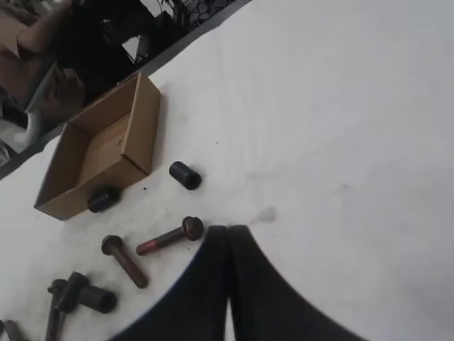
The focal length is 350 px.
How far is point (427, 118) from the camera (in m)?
0.22
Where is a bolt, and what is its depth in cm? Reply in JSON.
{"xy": [169, 236], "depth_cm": 29.7}
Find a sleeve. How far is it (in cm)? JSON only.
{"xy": [186, 175], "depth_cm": 31.8}
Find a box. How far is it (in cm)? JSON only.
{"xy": [142, 128], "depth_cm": 39.4}
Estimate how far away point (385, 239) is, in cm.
19.7
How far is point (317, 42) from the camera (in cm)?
33.6
